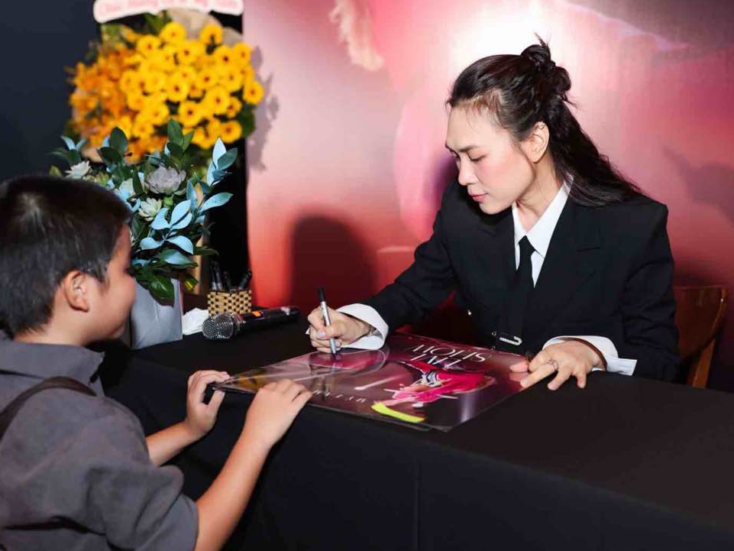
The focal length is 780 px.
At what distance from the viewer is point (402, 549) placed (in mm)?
1101

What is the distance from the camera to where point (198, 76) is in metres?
2.99

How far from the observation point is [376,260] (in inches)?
138

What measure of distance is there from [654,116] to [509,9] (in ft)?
2.40

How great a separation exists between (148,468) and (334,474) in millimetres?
279

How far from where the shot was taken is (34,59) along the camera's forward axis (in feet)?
11.9

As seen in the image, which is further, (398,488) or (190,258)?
(190,258)

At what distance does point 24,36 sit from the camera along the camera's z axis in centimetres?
359

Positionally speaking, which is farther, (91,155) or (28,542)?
(91,155)

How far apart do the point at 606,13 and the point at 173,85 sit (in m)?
1.59

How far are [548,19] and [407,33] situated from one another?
0.64 meters

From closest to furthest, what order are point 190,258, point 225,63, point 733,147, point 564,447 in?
point 564,447 → point 190,258 → point 733,147 → point 225,63

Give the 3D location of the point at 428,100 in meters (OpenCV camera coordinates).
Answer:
(0.26, -0.73, 3.24)

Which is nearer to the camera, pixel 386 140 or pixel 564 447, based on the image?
pixel 564 447

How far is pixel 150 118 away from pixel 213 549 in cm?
212

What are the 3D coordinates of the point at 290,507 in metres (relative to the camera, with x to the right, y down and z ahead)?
(-0.12, 0.37, 1.26)

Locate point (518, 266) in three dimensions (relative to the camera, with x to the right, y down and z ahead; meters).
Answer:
(0.37, -0.02, 1.87)

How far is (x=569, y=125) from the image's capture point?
1.81m

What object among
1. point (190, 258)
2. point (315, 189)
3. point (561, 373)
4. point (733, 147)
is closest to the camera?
point (561, 373)

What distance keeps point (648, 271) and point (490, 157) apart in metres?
0.44

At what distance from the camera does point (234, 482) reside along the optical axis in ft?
3.79

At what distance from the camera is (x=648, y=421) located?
111 cm

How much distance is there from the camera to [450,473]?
1.02 meters
